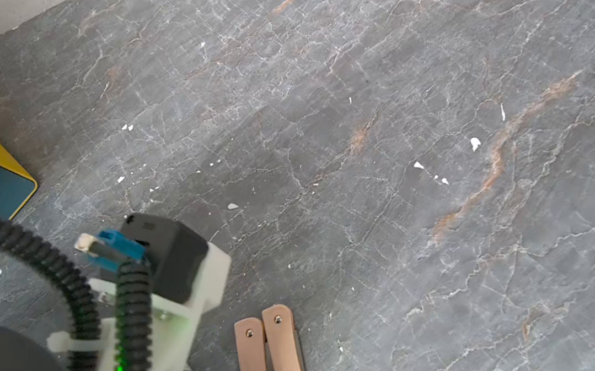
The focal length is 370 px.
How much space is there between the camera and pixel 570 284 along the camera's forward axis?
22.2 cm

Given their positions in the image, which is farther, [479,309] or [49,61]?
[49,61]

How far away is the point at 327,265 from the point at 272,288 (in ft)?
0.153

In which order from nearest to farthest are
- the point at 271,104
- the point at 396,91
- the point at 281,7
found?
the point at 396,91 → the point at 271,104 → the point at 281,7

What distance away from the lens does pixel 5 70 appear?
0.498 meters

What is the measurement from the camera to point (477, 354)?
0.226m

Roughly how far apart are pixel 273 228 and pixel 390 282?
0.346 feet

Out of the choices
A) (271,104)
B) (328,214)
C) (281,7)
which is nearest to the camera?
(328,214)

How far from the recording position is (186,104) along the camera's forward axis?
0.392 meters

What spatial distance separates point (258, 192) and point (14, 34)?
39.2 centimetres

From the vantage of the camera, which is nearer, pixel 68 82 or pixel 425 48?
pixel 425 48

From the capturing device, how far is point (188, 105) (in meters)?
0.391

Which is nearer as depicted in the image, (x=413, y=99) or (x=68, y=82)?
(x=413, y=99)

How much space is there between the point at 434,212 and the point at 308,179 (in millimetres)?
108

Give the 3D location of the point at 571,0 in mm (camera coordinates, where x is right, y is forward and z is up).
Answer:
(237, 300, 149)

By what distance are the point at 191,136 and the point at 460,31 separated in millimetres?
262

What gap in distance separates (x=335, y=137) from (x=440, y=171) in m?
0.094

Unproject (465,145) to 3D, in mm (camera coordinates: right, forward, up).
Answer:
(135, 284, 31)

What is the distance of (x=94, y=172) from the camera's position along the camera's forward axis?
0.397m

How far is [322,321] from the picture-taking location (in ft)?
0.885

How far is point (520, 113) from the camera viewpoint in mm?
278

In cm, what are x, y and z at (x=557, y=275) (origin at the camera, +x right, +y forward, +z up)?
(18.0, 22.7, -5.8)

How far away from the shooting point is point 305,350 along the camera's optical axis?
0.266 meters
